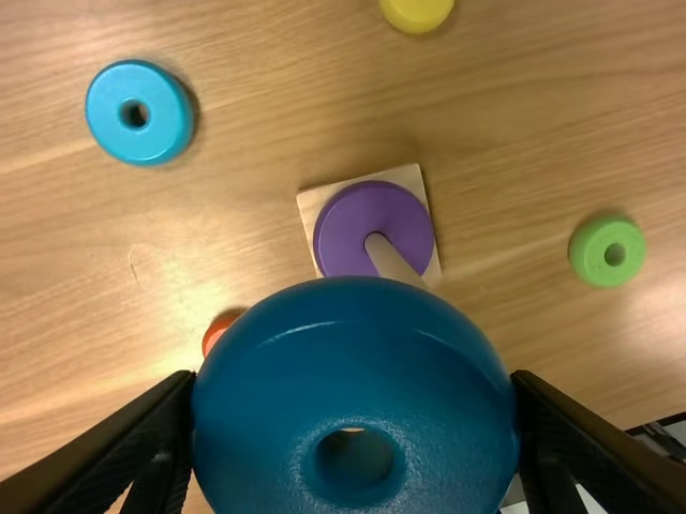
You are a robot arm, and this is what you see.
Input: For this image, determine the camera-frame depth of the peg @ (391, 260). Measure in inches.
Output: 8.7 inches.
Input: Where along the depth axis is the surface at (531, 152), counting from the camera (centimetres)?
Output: 29.9 centimetres.
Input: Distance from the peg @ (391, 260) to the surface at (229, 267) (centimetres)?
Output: 12.9 centimetres.
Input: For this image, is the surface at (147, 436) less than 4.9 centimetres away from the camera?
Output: No.
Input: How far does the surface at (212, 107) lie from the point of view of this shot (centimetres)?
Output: 27.2 centimetres.
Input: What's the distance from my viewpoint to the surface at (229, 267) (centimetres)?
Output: 29.6 centimetres.
